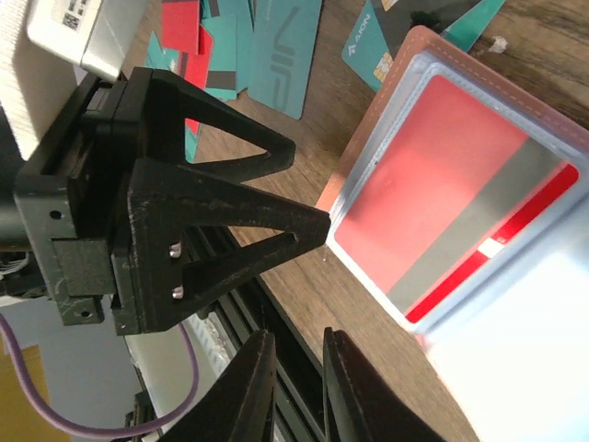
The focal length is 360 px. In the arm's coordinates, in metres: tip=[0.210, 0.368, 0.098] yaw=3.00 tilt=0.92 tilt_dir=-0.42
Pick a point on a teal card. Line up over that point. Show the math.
Teal card: pixel (285, 28)
Where the gripper would land: (441, 286)
Error right in the image ≈ -0.107 m
Error up in the image ≈ 0.115 m
Image right, in the arm's axes = (cos(yaw), sin(yaw)) = (cos(3.00), sin(3.00)) = (-0.990, 0.141)
Image up, in the arm's axes = (-sin(yaw), cos(yaw)) = (-0.141, -0.990)
Move = error right × image right + error up × image up = -0.107 × (-0.990, 0.141) + 0.115 × (-0.141, -0.990) = (0.090, -0.129) m
Goal = tip + move = (0.210, 0.368) + (0.090, -0.129) = (0.300, 0.239) m
Distance to move = √(0.090² + (-0.129)²) = 0.157 m
Lined up already (within 0.02 m)? 0.157 ≥ 0.02, so no
